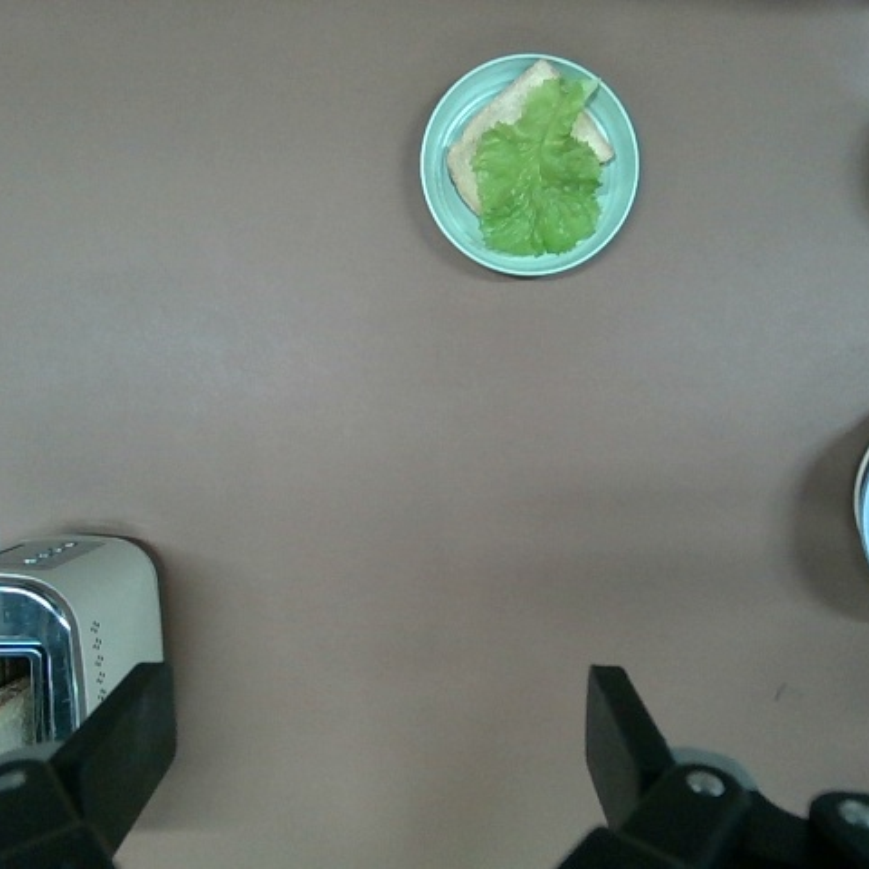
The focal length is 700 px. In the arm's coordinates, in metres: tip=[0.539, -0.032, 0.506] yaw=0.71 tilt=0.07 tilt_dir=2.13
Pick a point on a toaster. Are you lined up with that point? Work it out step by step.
Toaster: at (53, 614)
Going straight down, the gripper lands at: (408, 499)
Gap right in the picture ≈ -0.252 m
Gap up in the picture ≈ -0.062 m
Picture right, in the arm's axes = (cos(yaw), sin(yaw)) = (cos(0.71), sin(0.71)) = (0.758, 0.652)
Picture up, in the arm's axes = (-sin(yaw), cos(yaw)) = (-0.652, 0.758)
Move = gap right * picture right + gap up * picture up = -0.252 * (0.758, 0.652) + (-0.062) * (-0.652, 0.758) = (-0.151, -0.211) m
Target = tip + move = (0.539, -0.032) + (-0.151, -0.211) = (0.388, -0.243) m
Length of the move = sqrt((-0.151)^2 + (-0.211)^2) = 0.259 m
Lined up (within 0.02 m)? 0.259 >= 0.02, so no
